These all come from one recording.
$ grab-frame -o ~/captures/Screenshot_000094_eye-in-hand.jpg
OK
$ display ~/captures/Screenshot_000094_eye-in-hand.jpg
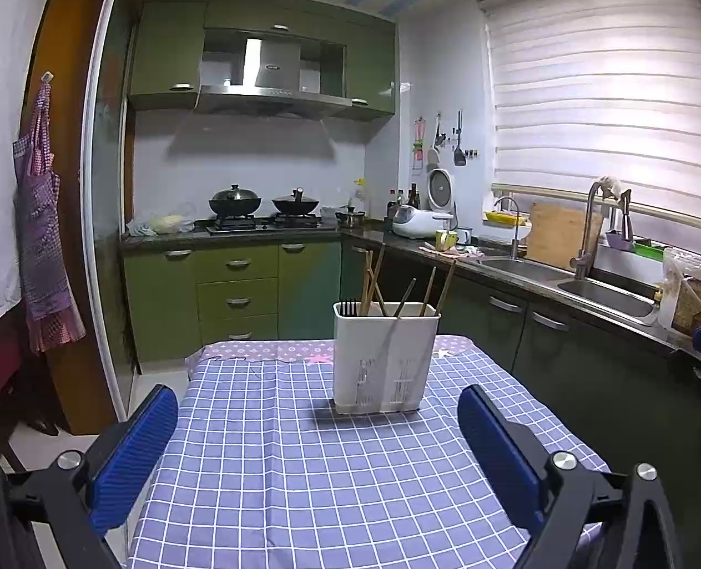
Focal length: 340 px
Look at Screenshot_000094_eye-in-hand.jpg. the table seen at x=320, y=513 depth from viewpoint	303 mm
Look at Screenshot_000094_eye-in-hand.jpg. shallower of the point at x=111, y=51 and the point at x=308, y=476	the point at x=308, y=476
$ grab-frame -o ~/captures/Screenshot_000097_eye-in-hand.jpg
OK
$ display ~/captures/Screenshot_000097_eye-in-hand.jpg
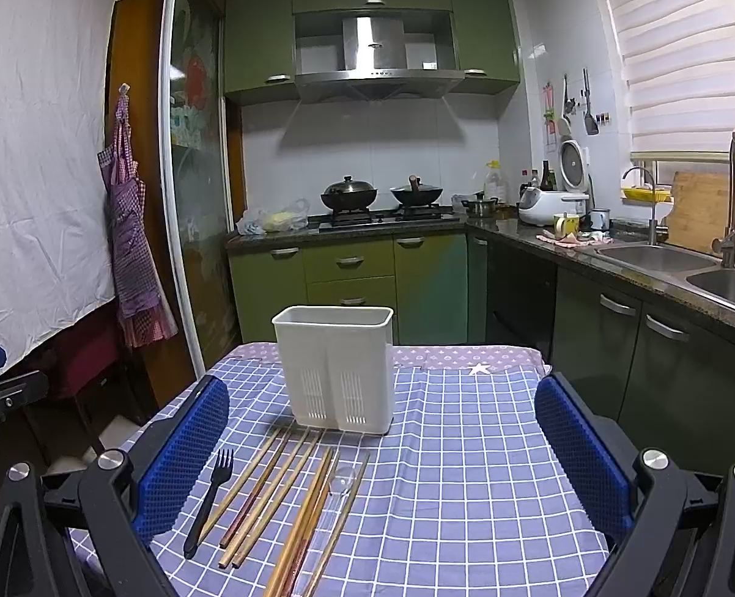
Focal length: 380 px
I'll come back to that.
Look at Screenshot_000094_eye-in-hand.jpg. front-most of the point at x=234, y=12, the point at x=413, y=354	the point at x=413, y=354
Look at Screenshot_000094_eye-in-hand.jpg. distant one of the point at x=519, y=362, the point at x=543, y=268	the point at x=543, y=268
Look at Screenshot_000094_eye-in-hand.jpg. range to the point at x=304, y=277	2028 mm
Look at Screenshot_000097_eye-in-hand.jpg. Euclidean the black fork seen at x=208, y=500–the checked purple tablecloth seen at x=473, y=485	297 mm
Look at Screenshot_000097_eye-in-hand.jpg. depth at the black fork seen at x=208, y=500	358 mm
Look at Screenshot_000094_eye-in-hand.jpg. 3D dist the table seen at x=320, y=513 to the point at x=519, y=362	926 mm
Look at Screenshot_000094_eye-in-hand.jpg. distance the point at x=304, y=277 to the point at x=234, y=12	1769 mm
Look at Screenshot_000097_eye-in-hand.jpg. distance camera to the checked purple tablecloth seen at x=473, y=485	368 mm
